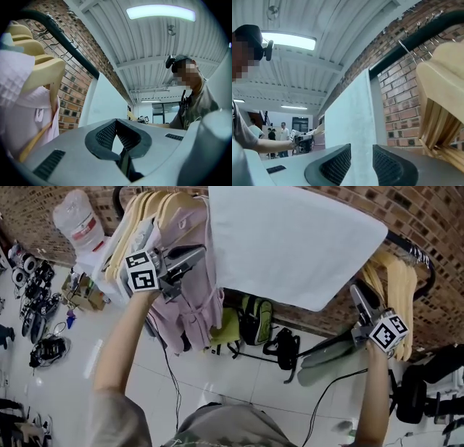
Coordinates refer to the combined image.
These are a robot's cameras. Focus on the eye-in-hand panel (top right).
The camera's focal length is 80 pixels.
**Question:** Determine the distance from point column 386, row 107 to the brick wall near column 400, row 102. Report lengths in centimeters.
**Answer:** ~12.6 centimeters

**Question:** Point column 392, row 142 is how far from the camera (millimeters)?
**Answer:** I'd say 422 millimeters.

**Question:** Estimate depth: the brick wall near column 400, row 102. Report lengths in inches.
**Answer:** About 17.8 inches from the camera.

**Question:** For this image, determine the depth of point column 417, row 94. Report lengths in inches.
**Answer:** Depth: 14.3 inches.

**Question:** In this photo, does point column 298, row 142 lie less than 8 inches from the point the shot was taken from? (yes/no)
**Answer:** no

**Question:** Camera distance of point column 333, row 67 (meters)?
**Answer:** It's about 1.811 meters away.

